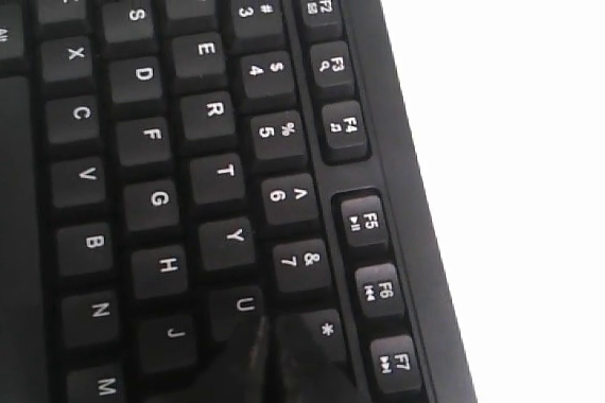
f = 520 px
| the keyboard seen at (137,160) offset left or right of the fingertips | Left 3.7 centimetres |
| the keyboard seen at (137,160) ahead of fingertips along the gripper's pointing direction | 4.4 centimetres |
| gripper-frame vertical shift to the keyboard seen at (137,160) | Up 4.2 centimetres |
